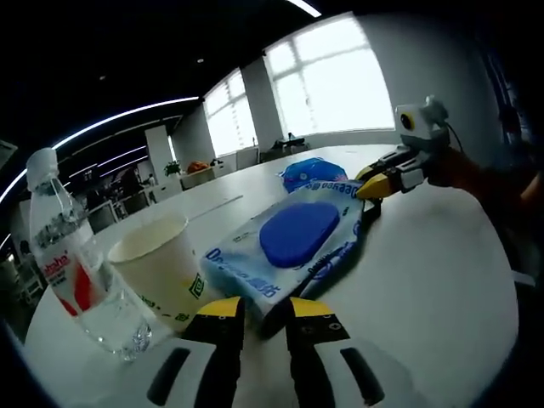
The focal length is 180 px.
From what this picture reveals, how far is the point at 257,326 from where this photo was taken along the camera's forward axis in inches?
4.63

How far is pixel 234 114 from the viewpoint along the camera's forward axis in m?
3.679

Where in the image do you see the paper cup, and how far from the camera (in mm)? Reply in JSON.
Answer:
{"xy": [161, 270], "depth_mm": 94}

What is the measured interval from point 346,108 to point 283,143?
1.127 meters

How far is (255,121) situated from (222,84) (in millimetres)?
1623

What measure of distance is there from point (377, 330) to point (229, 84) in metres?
4.588

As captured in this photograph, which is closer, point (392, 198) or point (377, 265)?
point (377, 265)

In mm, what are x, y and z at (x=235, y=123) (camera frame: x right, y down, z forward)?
(-809, -2105, 3790)

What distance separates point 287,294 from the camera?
12.5cm

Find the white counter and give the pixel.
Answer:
(425, 280)

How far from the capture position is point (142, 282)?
0.289 feet

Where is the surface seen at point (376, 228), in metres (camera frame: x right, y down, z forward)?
(0.136, 0.019, 0.203)

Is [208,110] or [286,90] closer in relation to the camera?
[286,90]

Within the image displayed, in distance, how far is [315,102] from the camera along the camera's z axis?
2.310 m

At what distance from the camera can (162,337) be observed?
4.28 inches

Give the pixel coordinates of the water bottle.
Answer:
[72,263]

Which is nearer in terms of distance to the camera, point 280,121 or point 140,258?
point 140,258

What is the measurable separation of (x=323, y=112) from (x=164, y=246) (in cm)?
282.2

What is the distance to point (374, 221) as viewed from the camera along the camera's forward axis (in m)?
0.220

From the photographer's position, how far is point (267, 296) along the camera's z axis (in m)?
0.123
